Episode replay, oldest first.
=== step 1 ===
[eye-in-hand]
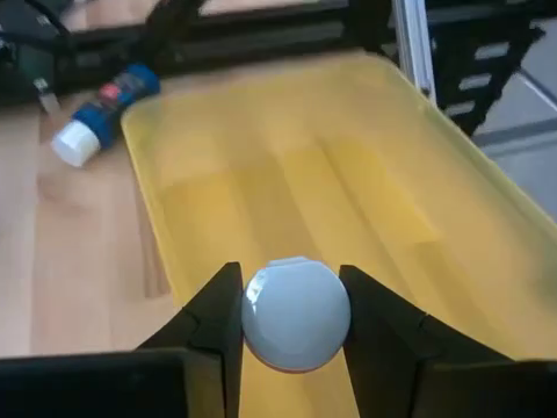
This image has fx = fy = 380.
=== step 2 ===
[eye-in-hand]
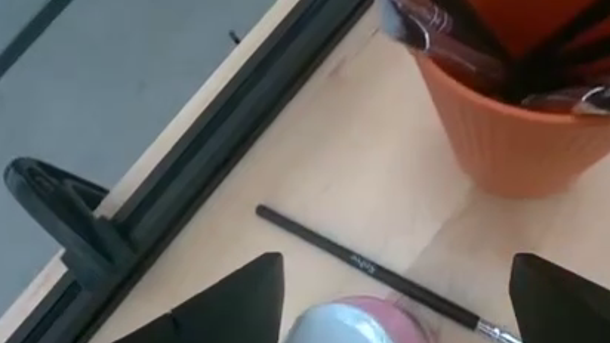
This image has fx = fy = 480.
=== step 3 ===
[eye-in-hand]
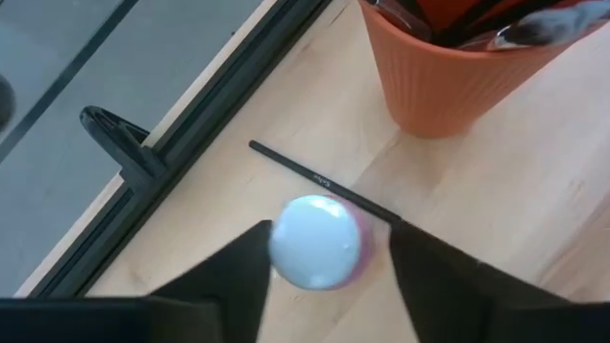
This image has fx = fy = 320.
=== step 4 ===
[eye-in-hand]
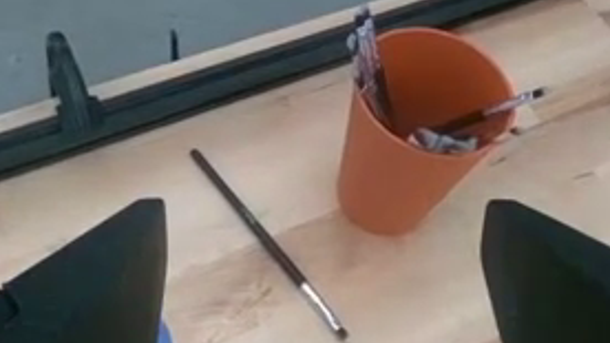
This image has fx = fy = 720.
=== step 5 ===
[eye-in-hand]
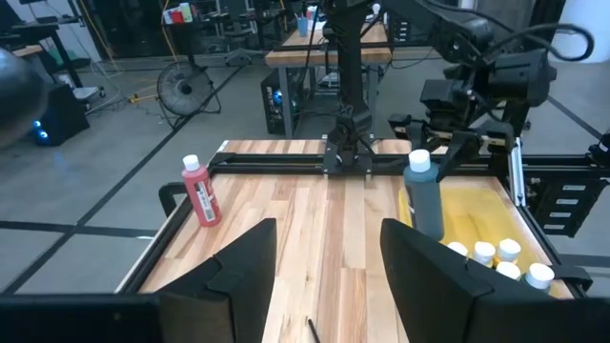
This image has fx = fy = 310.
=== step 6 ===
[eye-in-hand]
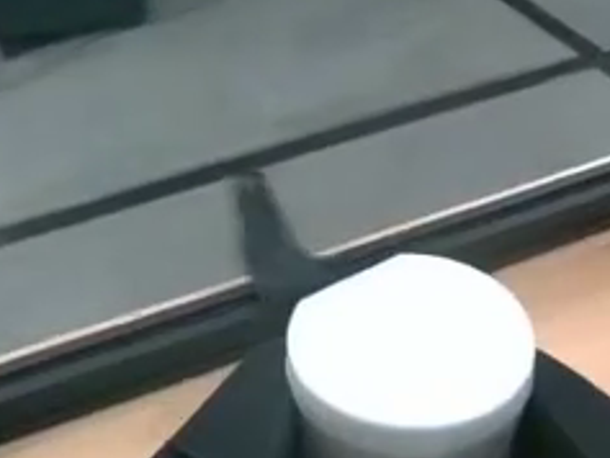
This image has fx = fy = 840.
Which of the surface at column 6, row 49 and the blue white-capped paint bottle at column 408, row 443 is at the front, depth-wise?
The blue white-capped paint bottle at column 408, row 443.

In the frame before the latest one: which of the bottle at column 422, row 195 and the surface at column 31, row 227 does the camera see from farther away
The surface at column 31, row 227.

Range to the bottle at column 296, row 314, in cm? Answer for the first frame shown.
Roughly 8.8 cm.

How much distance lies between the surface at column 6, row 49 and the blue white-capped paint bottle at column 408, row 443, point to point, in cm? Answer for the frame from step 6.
Roughly 273.1 cm.

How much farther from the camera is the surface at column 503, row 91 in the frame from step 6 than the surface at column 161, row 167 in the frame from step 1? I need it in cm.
182.1 cm.

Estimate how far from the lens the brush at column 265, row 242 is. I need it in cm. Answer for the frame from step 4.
Roughly 41.3 cm.

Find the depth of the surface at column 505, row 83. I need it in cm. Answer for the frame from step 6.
Roughly 213.7 cm.

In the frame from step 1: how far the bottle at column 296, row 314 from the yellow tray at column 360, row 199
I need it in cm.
Roughly 19.6 cm.

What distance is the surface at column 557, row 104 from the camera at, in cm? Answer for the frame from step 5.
Roughly 286.6 cm.

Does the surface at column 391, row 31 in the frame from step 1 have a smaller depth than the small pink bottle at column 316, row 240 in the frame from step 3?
No.

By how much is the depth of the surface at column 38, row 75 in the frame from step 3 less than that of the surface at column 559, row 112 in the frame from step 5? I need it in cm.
118.8 cm.

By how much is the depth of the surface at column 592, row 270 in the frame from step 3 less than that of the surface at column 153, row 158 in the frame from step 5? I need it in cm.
259.9 cm.

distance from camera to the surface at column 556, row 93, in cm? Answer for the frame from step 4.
Roughly 51.6 cm.

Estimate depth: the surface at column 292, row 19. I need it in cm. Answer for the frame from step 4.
Roughly 169.6 cm.

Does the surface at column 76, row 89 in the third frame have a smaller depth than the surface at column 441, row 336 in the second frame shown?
No.

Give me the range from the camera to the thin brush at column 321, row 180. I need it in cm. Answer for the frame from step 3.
Roughly 19.2 cm.

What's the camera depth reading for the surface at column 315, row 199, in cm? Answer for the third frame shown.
Roughly 9.0 cm.

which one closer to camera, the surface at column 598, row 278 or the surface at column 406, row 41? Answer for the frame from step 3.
The surface at column 406, row 41.

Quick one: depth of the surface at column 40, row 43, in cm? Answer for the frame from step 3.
Roughly 159.2 cm.

